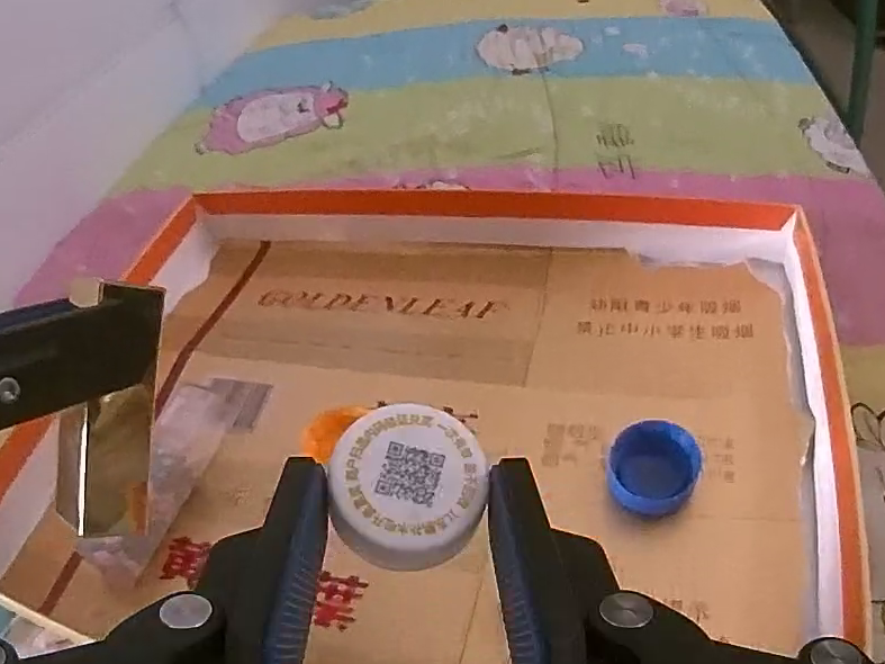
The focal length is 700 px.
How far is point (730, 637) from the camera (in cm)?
16.9
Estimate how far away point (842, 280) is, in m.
0.269
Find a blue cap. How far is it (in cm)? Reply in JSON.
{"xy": [652, 464], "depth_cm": 21.4}
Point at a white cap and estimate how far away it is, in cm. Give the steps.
Location: (409, 474)
Opposite edges: (408, 404), (408, 570)
Span in the image = 570 − 404 = 166 px
Actual span ≈ 3.0 cm
Depth = focal length × actual span / span in the image = 700 × 3.0 / 166 = 12.7 cm
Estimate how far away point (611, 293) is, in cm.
28.4
